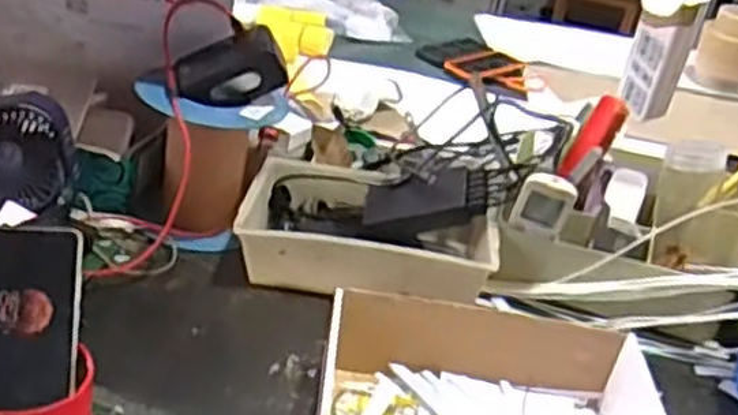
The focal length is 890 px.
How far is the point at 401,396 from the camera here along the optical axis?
70.7 cm

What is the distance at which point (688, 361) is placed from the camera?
33.29 inches

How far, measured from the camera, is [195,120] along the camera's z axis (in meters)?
0.879

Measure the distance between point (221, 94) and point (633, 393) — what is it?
476 millimetres

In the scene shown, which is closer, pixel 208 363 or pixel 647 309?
pixel 208 363

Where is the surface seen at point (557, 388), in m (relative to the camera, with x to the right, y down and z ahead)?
(0.154, 0.150, 0.746)

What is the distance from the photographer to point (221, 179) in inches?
36.06

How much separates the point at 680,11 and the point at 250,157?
465mm

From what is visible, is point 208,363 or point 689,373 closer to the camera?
point 208,363

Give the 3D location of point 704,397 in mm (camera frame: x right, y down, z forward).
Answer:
(294, 168, 806)

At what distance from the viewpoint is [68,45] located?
92.3 cm

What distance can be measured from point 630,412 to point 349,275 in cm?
27.6

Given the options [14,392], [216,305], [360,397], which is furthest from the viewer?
[216,305]

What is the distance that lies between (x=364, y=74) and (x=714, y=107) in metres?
0.630

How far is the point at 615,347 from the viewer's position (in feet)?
2.410

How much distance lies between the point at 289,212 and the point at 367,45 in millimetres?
658

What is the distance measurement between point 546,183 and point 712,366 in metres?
0.227

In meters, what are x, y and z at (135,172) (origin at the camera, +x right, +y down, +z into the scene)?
(-0.250, -0.037, 0.944)

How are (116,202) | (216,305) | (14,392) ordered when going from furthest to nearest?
(116,202) → (216,305) → (14,392)

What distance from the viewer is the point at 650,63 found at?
1.017 m

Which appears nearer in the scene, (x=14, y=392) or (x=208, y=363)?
(x=14, y=392)

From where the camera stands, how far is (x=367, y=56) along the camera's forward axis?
4.978ft

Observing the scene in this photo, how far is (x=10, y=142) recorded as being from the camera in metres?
0.836
